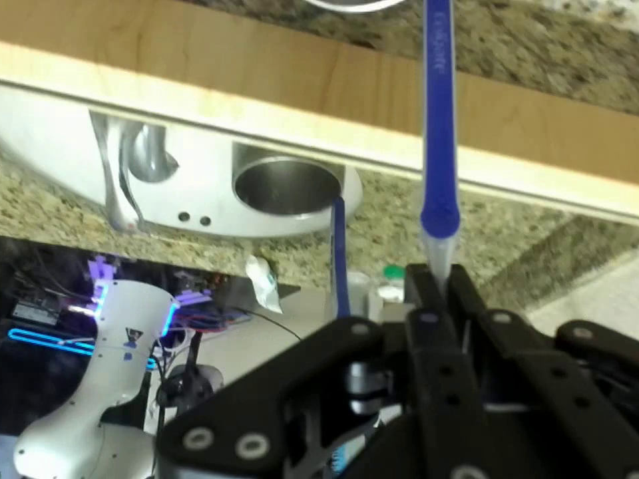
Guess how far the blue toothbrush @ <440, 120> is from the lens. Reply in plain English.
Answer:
Approximately 15.9 cm.
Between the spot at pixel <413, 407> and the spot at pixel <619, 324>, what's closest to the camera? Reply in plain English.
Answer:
The spot at pixel <413, 407> is nearer.
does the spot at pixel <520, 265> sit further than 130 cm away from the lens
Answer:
no
